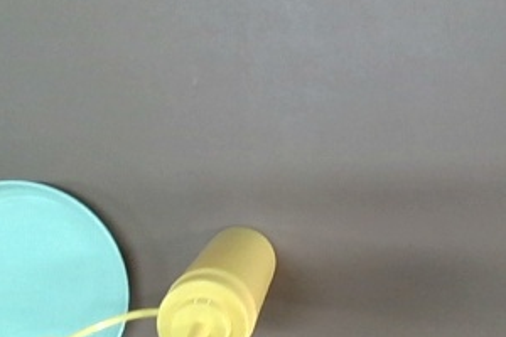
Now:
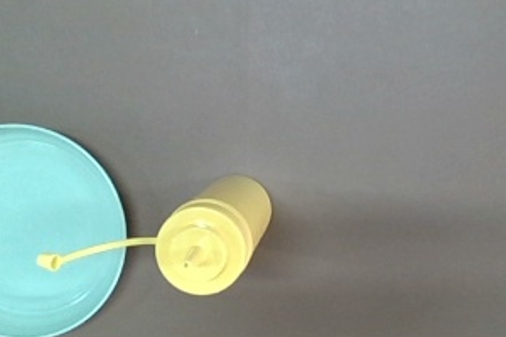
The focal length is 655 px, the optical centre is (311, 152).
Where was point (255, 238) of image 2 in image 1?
[259, 300]
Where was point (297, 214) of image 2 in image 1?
[302, 262]
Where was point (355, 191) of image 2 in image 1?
[360, 240]
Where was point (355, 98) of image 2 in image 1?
[358, 146]
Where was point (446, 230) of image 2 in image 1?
[454, 278]
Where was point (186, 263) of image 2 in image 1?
out of view
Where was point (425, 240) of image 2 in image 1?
[434, 288]
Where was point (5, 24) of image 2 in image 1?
[1, 77]
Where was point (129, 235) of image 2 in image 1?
[131, 288]
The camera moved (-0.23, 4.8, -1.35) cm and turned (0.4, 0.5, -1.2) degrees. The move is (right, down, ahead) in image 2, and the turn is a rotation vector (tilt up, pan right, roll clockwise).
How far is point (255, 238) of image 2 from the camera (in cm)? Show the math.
In image 1: (259, 300)
Lens distortion: small
Without the rotation = (259, 300) rotated by (-0.4, -0.5, 1.2) degrees = (250, 304)
Disparity in y = 304 - 238 = 66 px
Pixels from centre = 304 - 152 = 152 px
Depth = (focal length × move down - pixels from centre × move ahead) / disparity = (655 × 4.8 - 152 × (-1.35)) / 66 = (3144 - (-205.2)) / 66 = 3349.2 / 66 = 50.7 cm
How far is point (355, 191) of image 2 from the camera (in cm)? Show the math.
In image 1: (360, 240)
Lens distortion: small
Without the rotation = (360, 240) rotated by (-0.4, -0.5, 1.2) degrees = (352, 246)
Disparity in y = 246 - 191 = 55 px
Pixels from centre = 246 - 152 = 94 px
Depth = (focal length × move down - pixels from centre × move ahead) / disparity = (655 × 4.8 - 94 × (-1.35)) / 55 = (3144 - (-126.9)) / 55 = 3270.9 / 55 = 59.5 cm
